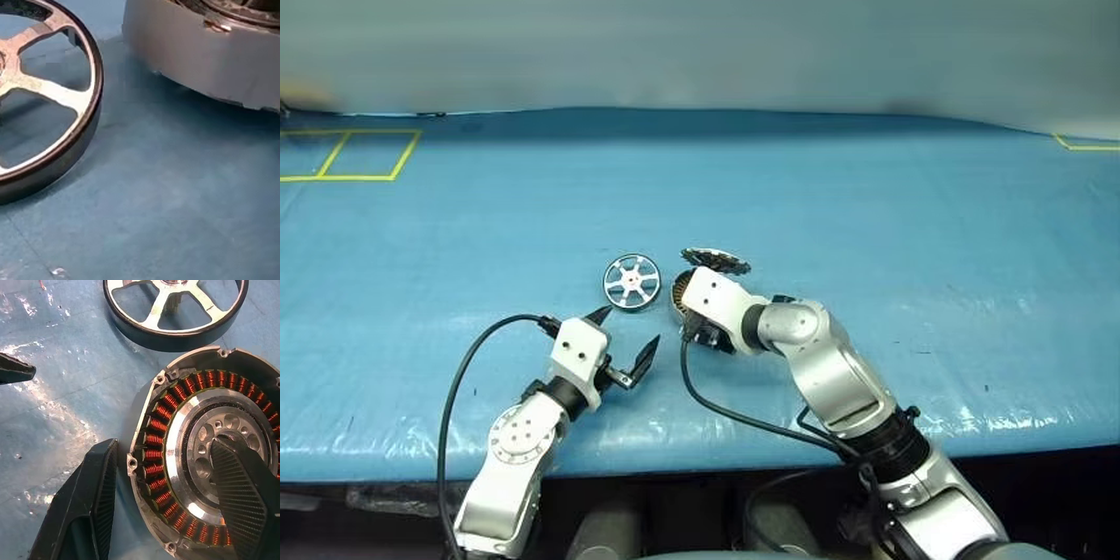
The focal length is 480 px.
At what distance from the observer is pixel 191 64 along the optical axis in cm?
15.6

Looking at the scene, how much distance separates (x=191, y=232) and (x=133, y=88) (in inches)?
2.79

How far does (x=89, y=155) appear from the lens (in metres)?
0.16

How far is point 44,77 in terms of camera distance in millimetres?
196

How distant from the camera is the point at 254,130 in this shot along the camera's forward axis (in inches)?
6.88

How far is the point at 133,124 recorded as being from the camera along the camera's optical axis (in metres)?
0.18

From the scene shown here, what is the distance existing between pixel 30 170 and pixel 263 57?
0.258 feet

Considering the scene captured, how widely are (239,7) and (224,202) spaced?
70 mm

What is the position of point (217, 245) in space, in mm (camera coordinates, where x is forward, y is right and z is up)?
(139, 21, -30)

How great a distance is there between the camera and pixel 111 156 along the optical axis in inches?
6.46

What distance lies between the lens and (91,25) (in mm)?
225

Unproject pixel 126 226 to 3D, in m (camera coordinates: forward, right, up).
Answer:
(0.143, -0.005, -0.026)

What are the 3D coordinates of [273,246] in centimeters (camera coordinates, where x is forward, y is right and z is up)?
(13.9, 3.7, -3.0)

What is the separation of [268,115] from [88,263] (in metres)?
0.09

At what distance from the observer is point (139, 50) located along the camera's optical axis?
17.2 centimetres

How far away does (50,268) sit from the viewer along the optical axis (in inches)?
5.18

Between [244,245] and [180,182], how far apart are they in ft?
0.09
